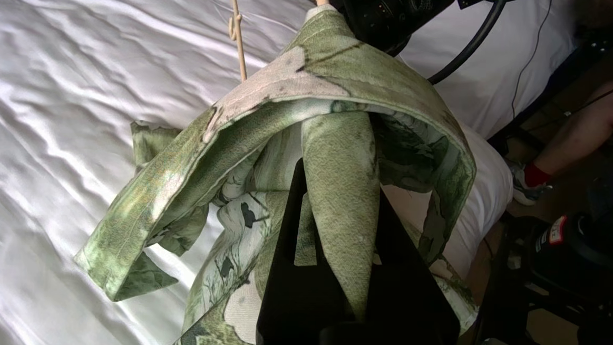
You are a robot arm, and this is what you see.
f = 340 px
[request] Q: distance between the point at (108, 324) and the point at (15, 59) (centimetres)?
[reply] 36.1 cm
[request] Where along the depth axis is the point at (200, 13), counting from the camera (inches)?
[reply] 21.1 in
